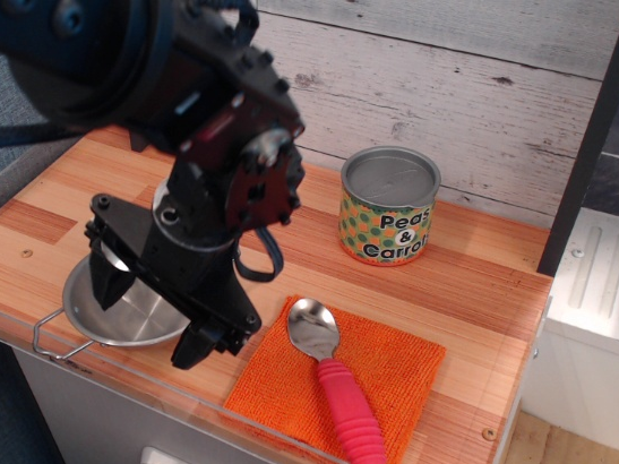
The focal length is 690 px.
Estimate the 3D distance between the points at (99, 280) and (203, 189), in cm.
12.1
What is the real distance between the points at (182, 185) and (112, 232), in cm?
7.8
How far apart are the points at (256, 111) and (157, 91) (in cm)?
3.5
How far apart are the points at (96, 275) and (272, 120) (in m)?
0.169
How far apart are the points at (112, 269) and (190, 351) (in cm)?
5.8
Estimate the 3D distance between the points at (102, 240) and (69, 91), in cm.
17.9
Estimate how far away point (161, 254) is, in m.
0.315
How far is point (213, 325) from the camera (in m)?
0.339
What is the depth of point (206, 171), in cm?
26.4
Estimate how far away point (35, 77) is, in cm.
17.4
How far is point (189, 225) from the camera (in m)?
0.283
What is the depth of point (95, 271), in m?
0.355
